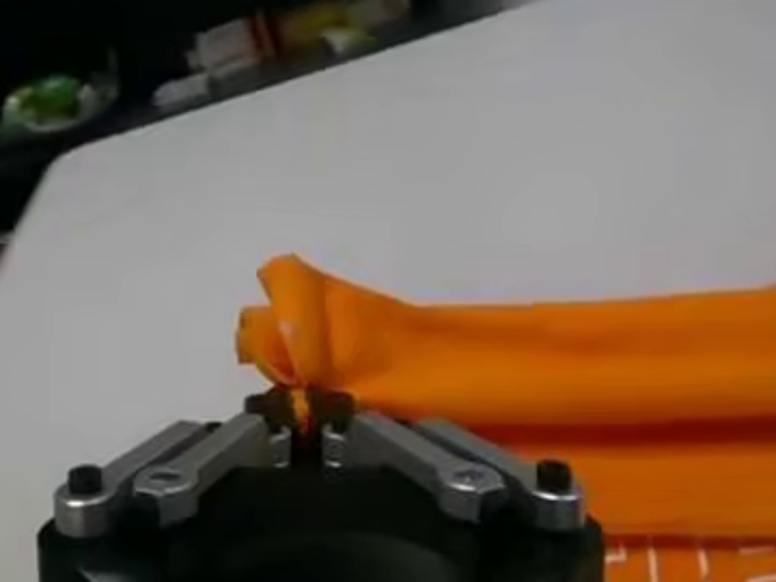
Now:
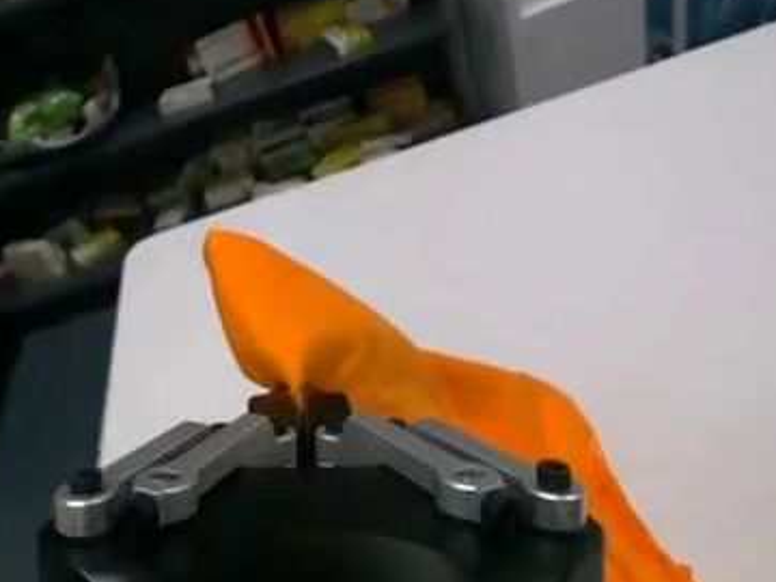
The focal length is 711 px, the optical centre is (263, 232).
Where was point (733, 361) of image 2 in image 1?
[630, 213]
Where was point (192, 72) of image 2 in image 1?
[191, 66]
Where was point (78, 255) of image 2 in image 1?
hidden
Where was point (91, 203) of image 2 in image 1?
hidden
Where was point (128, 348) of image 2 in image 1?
[29, 239]
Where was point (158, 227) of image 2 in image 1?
hidden
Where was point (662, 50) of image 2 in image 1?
hidden
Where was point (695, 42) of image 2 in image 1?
hidden
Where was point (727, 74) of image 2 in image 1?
out of view
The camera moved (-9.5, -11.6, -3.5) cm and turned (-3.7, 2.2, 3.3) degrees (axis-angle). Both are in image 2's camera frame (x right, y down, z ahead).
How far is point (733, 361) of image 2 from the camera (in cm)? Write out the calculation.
In image 1: (630, 213)
Lens distortion: small
With the camera's turn undone = (630, 213) rotated by (3.7, -2.2, -3.3) degrees = (595, 148)
Parallax in y = 148 - 361 = -213 px
Pixels from centre = 148 - 232 = -84 px
Depth = (focal length * move down - pixels from centre * move ahead) / parallax = (711 * (-11.6) - (-84) * (-3.5)) / (-213) = (-8247.6 - 294) / (-213) = -8541.6 / (-213) = 40.1 cm
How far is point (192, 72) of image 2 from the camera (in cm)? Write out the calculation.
In image 1: (191, 66)
Lens distortion: small
With the camera's turn undone = (191, 66) rotated by (3.7, -2.2, -3.3) degrees = (151, 21)
Parallax in y = 21 - 72 = -51 px
Pixels from centre = 21 - 232 = -211 px
Depth = (focal length * move down - pixels from centre * move ahead) / parallax = (711 * (-11.6) - (-211) * (-3.5)) / (-51) = (-8247.6 - 738.5) / (-51) = -8986.1 / (-51) = 176.2 cm
